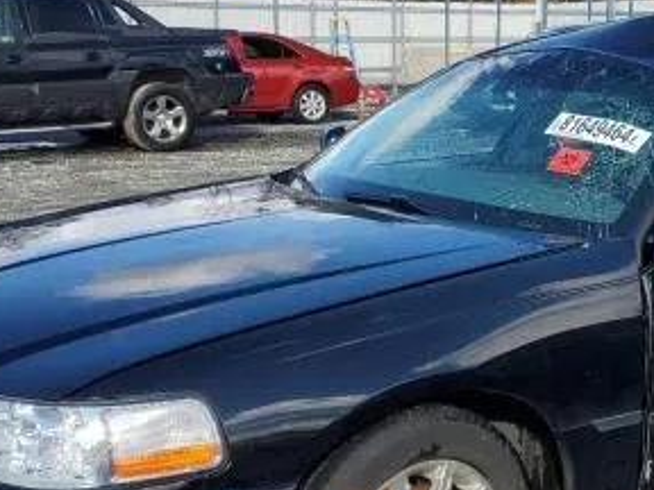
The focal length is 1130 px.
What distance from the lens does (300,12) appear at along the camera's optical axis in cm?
2914

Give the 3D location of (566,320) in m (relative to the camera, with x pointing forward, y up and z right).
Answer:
(2.71, -0.19, 0.58)

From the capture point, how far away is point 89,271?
2.95 metres

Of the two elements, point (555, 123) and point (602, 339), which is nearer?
point (602, 339)

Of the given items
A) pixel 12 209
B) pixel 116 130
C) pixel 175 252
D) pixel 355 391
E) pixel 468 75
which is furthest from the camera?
pixel 116 130

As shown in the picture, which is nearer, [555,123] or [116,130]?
[555,123]

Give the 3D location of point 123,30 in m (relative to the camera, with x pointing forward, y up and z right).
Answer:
(13.44, 2.47, -2.31)

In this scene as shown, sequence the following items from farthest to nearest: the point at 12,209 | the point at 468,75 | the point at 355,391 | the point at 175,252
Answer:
the point at 12,209 → the point at 468,75 → the point at 175,252 → the point at 355,391

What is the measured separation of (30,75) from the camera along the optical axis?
1283 cm

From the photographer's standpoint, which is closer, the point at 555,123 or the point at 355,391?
the point at 355,391

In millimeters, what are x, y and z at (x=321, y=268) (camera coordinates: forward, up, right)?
(2771, -58, -12)

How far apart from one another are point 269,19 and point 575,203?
2585cm

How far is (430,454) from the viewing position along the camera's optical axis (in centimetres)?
254

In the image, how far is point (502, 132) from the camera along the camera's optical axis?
3535mm

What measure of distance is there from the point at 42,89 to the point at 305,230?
10.4 m

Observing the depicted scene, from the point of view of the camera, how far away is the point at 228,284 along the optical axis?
8.88 ft

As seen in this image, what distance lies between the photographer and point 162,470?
2316 mm

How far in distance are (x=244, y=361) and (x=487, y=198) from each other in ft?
3.72

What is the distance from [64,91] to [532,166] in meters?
10.5

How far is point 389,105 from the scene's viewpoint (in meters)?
4.24

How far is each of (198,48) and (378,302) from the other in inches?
465

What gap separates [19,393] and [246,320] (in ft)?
1.56

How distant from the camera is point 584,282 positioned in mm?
2761
